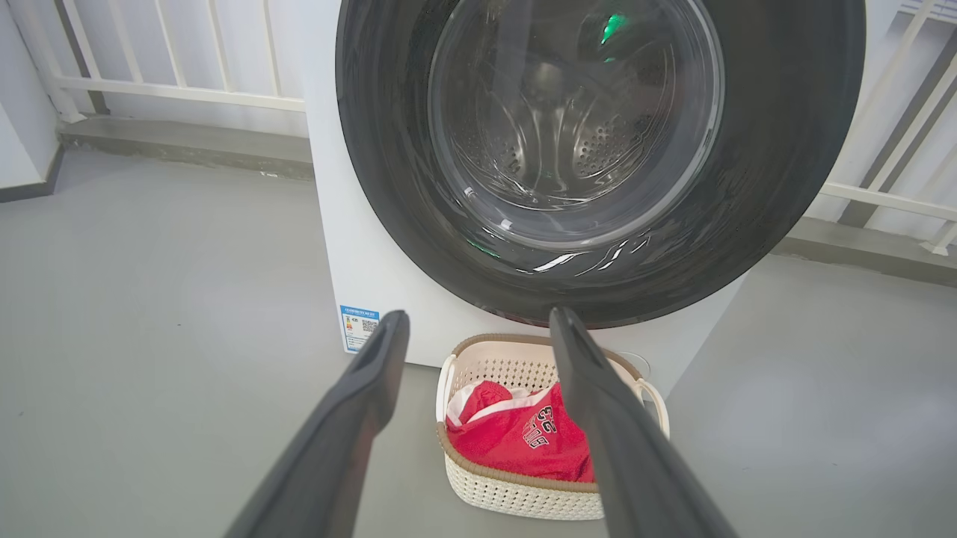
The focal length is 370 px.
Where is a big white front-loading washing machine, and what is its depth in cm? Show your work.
Position in the image: (576, 148)
Edges: (319, 197), (813, 197)
Size in the image = 813 - 319 = 494 px
True size ~ 57.1 cm
Distance from the camera = focal length * true size / size in the image = 370 * 57.1 / 494 = 42.8 cm
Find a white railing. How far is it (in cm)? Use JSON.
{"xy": [257, 101], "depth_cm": 121.9}
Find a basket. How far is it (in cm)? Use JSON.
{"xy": [510, 359], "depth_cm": 60.5}
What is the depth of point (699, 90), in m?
0.379
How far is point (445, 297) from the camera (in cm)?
57.8
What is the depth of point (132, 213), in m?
1.036
